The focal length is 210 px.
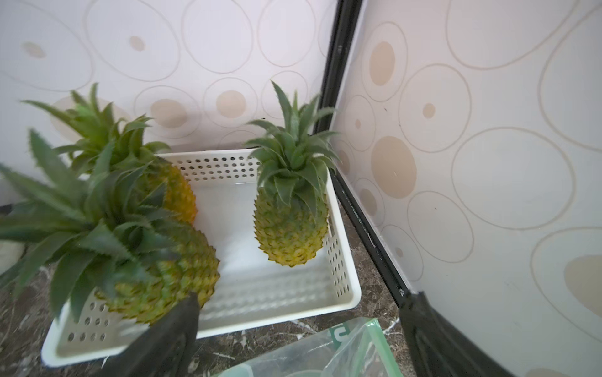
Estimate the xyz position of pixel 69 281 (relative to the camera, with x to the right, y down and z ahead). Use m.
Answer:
(-0.149, 0.057, 0.136)

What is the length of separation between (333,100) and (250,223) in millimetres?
298

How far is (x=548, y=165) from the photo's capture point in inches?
7.51

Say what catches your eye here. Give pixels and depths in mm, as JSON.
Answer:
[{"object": "pineapple", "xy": [290, 225], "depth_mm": 243}, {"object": "white basket", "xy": [221, 167], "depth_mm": 388}]

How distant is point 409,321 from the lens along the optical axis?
0.088 metres

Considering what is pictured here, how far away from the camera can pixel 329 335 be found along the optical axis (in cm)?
30.8

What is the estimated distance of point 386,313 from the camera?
332 millimetres

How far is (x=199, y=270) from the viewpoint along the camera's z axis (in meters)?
0.252

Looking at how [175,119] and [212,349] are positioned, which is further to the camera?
[175,119]

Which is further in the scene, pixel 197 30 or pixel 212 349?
pixel 197 30

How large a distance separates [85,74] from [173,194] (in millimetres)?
206

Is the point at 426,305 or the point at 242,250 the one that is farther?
the point at 242,250

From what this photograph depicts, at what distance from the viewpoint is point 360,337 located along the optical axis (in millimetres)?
311

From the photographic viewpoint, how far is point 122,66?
1.019 feet

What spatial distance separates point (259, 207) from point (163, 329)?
0.602 ft

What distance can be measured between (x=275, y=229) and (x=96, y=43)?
334 mm

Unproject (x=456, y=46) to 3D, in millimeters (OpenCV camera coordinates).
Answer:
(174, -146, 234)

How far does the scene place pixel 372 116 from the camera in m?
0.383
